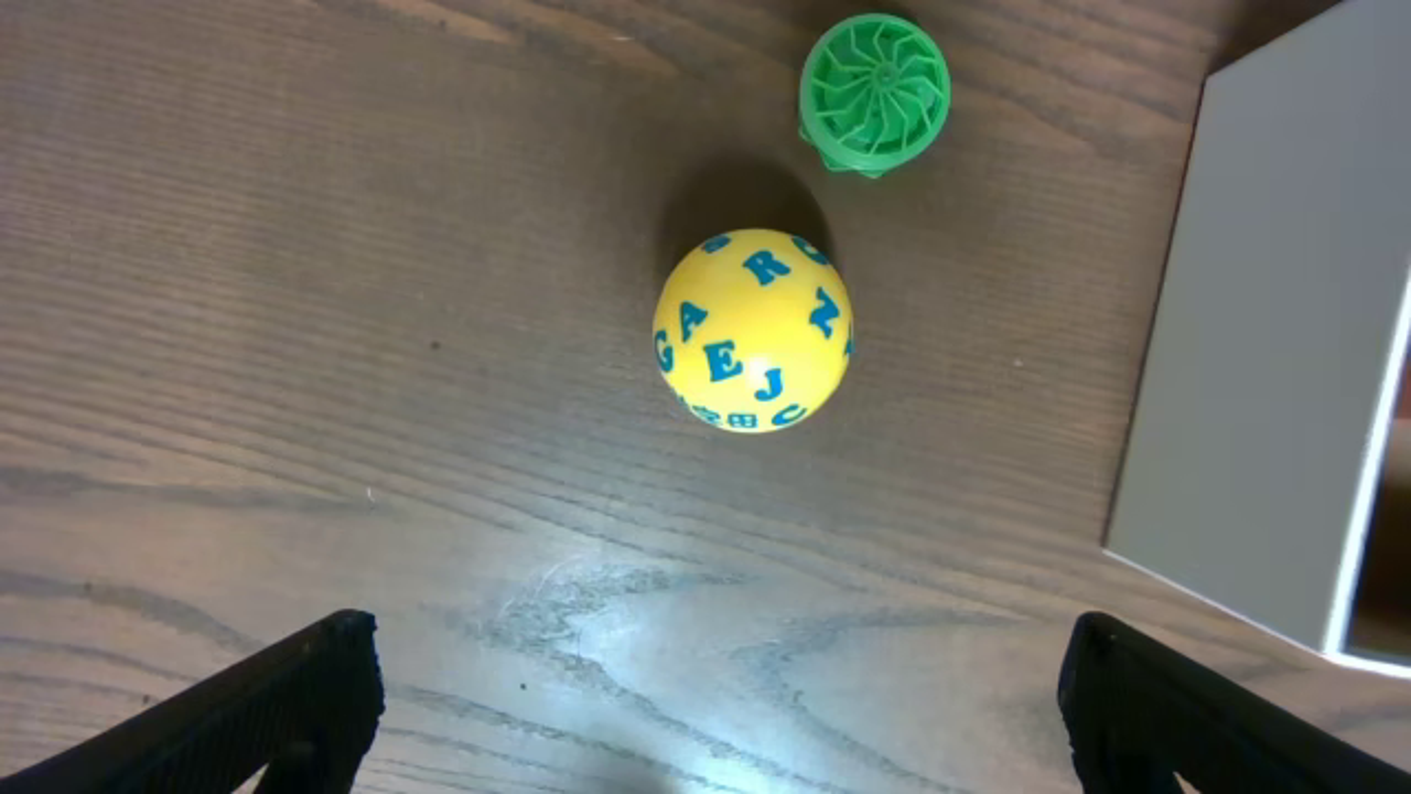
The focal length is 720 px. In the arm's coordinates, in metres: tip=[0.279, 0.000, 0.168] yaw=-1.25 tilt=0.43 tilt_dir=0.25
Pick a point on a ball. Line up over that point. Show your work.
Ball: at (752, 329)
Spot straight below the gripper: (692, 471)
Gap right in the picture ≈ 0.017 m
Gap up in the picture ≈ 0.050 m
Picture right, in the arm's axes = (cos(yaw), sin(yaw)) = (cos(-1.25), sin(-1.25)) = (0.315, -0.949)
Picture up, in the arm's axes = (-sin(yaw), cos(yaw)) = (0.949, 0.315)
Move = gap right · picture right + gap up · picture up = 0.017 · (0.315, -0.949) + 0.050 · (0.949, 0.315) = (0.053, 0.000) m
Goal = tip + move = (0.279, 0.000) + (0.053, 0.000) = (0.332, 0.000) m
Distance to move = √(0.053² + 0.000²) = 0.053 m
Lined up already (within 0.02 m)? 0.053 ≥ 0.02, so no
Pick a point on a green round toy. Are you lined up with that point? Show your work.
Green round toy: at (874, 87)
Spot straight below the gripper: (692, 471)
Gap right in the picture ≈ 0.060 m
Gap up in the picture ≈ 0.135 m
Picture right, in the arm's axes = (cos(yaw), sin(yaw)) = (cos(-1.25), sin(-1.25)) = (0.315, -0.949)
Picture up, in the arm's axes = (-sin(yaw), cos(yaw)) = (0.949, 0.315)
Move = gap right · picture right + gap up · picture up = 0.060 · (0.315, -0.949) + 0.135 · (0.949, 0.315) = (0.147, -0.014) m
Goal = tip + move = (0.279, 0.000) + (0.147, -0.014) = (0.426, -0.014) m
Distance to move = √(0.147² + (-0.014)²) = 0.148 m
Lined up (within 0.02 m)? 0.148 ≥ 0.02, so no
